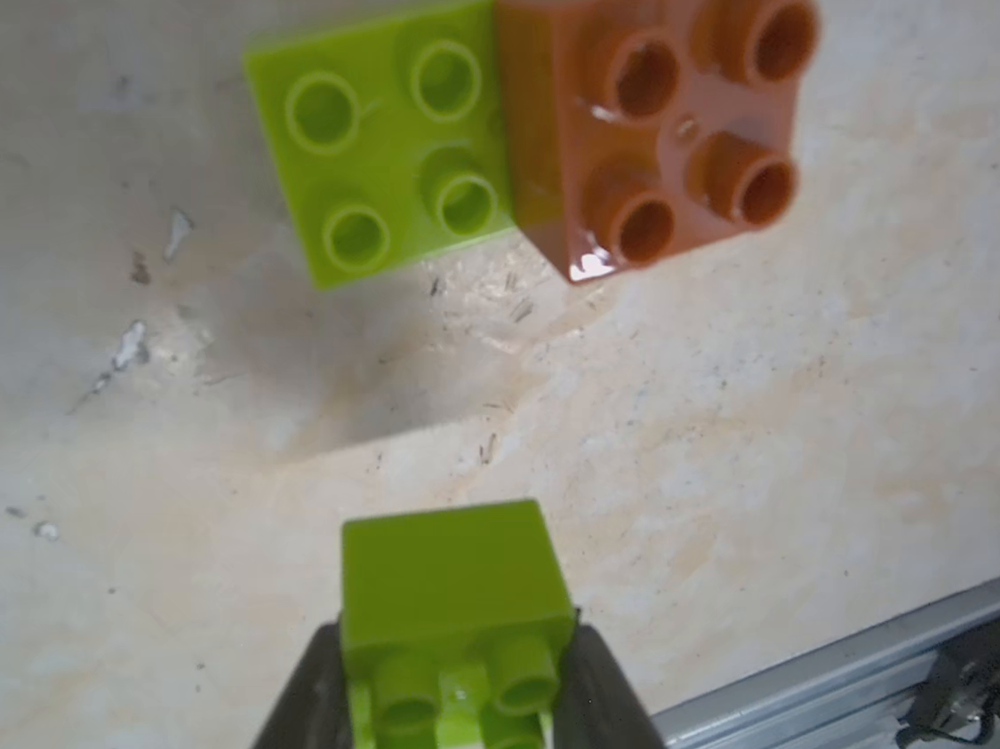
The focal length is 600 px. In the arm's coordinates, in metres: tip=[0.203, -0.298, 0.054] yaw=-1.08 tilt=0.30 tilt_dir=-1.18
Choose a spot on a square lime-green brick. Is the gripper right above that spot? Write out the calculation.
Square lime-green brick: pixel (452, 589)
Going straight down, the gripper lands at: (437, 637)
Error right in the image ≈ 0.001 m
Error up in the image ≈ 0.017 m
Image right, in the arm's axes = (cos(yaw), sin(yaw)) = (cos(-1.08), sin(-1.08)) = (0.471, -0.882)
Image up, in the arm's axes = (-sin(yaw), cos(yaw)) = (0.882, 0.471)
Move = error right · image right + error up · image up = 0.001 · (0.471, -0.882) + 0.017 · (0.882, 0.471) = (0.015, 0.007) m
Target = tip + move = (0.203, -0.298) + (0.015, 0.007) = (0.218, -0.291) m
Distance to move = √(0.015² + 0.007²) = 0.017 m
Lined up (within 0.02 m)? 0.017 < 0.02, so yes
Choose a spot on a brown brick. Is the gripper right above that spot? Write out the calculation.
Brown brick: pixel (664, 100)
Going straight down, the gripper lands at: (437, 637)
Error right in the image ≈ 0.026 m
Error up in the image ≈ 0.077 m
Image right, in the arm's axes = (cos(yaw), sin(yaw)) = (cos(-1.08), sin(-1.08)) = (0.471, -0.882)
Image up, in the arm's axes = (-sin(yaw), cos(yaw)) = (0.882, 0.471)
Move = error right · image right + error up · image up = 0.026 · (0.471, -0.882) + 0.077 · (0.882, 0.471) = (0.080, 0.013) m
Target = tip + move = (0.203, -0.298) + (0.080, 0.013) = (0.283, -0.285) m
Distance to move = √(0.080² + 0.013²) = 0.081 m
Lined up (within 0.02 m)? 0.081 ≥ 0.02, so no
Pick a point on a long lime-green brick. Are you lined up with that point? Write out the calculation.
Long lime-green brick: pixel (377, 155)
Going straight down, the gripper lands at: (437, 637)
Error right in the image ≈ -0.002 m
Error up in the image ≈ 0.068 m
Image right, in the arm's axes = (cos(yaw), sin(yaw)) = (cos(-1.08), sin(-1.08)) = (0.471, -0.882)
Image up, in the arm's axes = (-sin(yaw), cos(yaw)) = (0.882, 0.471)
Move = error right · image right + error up · image up = -0.002 · (0.471, -0.882) + 0.068 · (0.882, 0.471) = (0.059, 0.034) m
Target = tip + move = (0.203, -0.298) + (0.059, 0.034) = (0.262, -0.264) m
Distance to move = √(0.059² + 0.034²) = 0.068 m
Lined up (within 0.02 m)? 0.068 ≥ 0.02, so no
